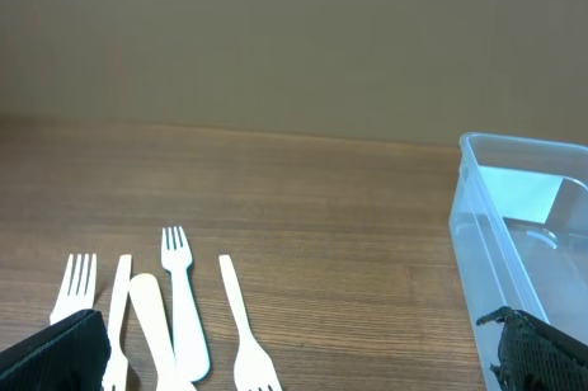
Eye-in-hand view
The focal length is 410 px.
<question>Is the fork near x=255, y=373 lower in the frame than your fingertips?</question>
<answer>yes</answer>
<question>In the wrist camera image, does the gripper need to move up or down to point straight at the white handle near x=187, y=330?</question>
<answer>down</answer>
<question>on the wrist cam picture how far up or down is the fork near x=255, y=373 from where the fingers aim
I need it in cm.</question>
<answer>down by 15.8</answer>
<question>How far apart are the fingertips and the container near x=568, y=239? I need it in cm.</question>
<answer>42.3</answer>
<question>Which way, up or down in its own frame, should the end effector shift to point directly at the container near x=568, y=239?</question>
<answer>down</answer>
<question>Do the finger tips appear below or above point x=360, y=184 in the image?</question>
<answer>below</answer>
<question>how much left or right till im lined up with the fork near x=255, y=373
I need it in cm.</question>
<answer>left by 3.2</answer>
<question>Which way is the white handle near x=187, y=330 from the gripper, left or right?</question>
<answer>left</answer>
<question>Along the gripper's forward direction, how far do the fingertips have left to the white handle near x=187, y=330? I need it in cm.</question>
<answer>14.6</answer>
